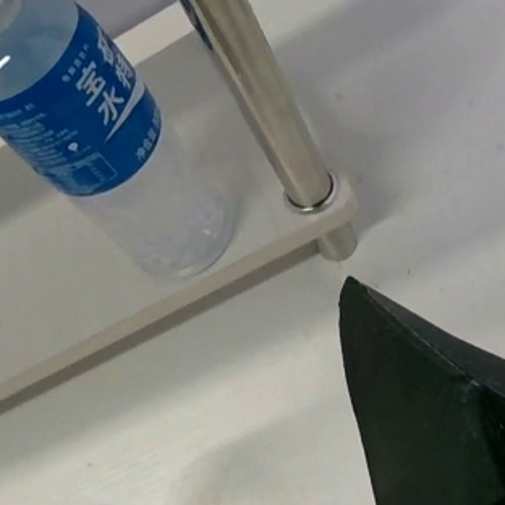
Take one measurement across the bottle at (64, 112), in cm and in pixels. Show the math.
True span ≈ 6.1 cm
Opposite edges: (19, 154), (125, 56)
Span in pixels = √((125 − 19)² + (154 − 56)²) = 144 px
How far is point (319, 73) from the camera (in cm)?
48.2
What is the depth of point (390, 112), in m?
0.44
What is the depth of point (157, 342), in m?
0.43
